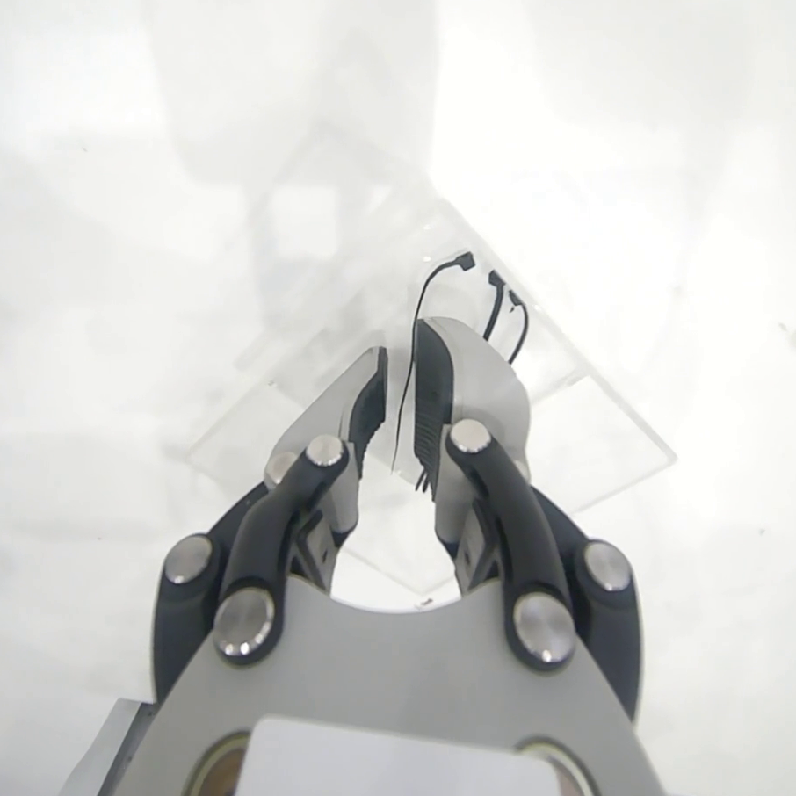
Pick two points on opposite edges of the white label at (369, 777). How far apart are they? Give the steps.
True span ≈ 3.7 cm
Edge pixels: (240, 777), (556, 777)
Apparent span = 556 − 240 = 316 px
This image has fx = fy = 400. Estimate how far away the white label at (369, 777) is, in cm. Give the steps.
Depth = focal length × true span ÷ apparent span = 400 × 3.7 ÷ 316 = 4.7 cm
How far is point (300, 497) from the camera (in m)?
0.076
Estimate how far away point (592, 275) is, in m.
0.124
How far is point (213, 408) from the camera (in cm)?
14.9
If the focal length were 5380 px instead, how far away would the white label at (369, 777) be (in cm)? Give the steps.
Depth = focal length × true span ÷ apparent span = 5380 × 3.7 ÷ 316 = 63.0 cm
